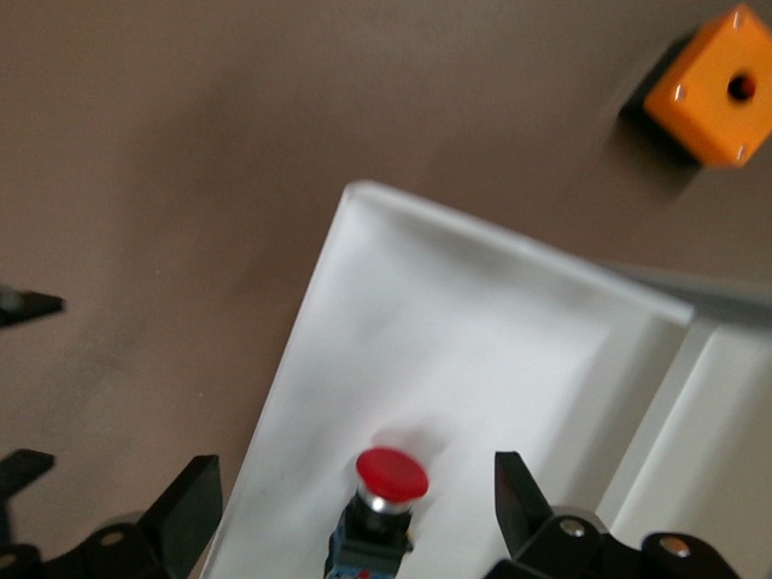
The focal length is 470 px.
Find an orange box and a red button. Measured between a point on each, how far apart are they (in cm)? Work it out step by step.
Orange box: at (712, 99), depth ≈ 32.3 cm
Red button: at (392, 475), depth ≈ 28.6 cm
Offset in the image plane ≈ 33.4 cm
Depth offset = 32.3 − 28.6 = 3.7 cm
Total distance = √(offset in the image plane² + depth offset²) = √(33.4² + 3.7²) = 33.6 cm
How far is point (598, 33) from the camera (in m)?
0.363
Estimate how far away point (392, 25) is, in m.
0.352
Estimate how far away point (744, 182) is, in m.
0.397
